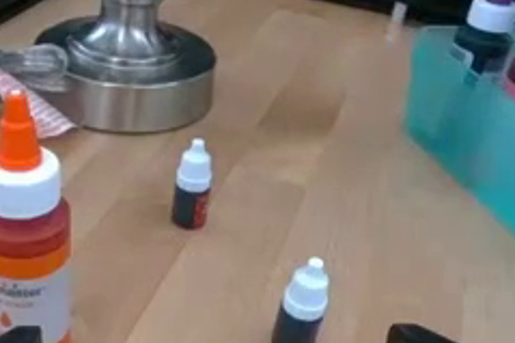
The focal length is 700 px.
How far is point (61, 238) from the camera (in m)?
0.246
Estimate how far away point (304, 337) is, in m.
0.300
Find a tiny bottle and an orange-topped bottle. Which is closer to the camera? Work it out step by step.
Tiny bottle: pixel (197, 162), depth ≈ 35.9 cm
Orange-topped bottle: pixel (18, 210), depth ≈ 23.3 cm
Compare the depths: 23.3 < 35.9
Closer to the camera: orange-topped bottle
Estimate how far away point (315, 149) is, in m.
0.461
